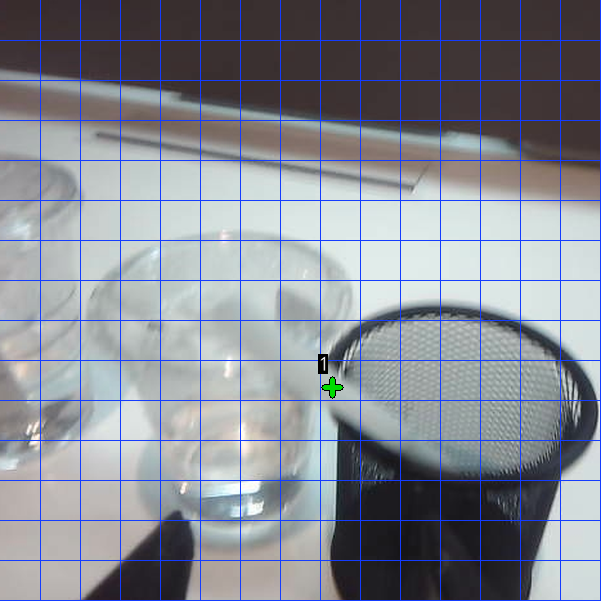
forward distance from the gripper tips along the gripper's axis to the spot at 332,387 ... 84 mm
